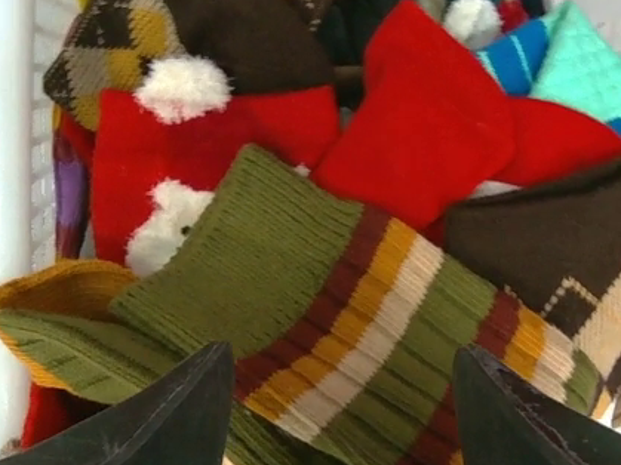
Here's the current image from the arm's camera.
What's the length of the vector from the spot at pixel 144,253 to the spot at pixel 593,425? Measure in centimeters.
15.2cm.
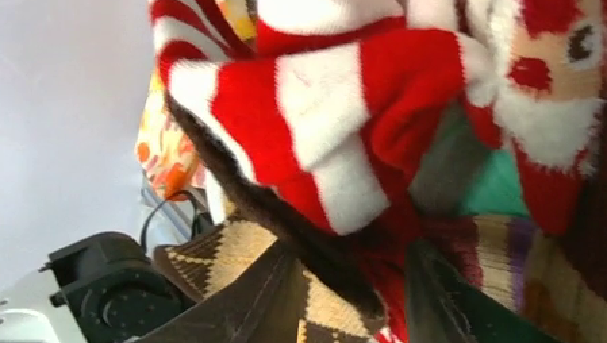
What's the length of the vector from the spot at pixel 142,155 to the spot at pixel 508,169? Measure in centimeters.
58.9cm.
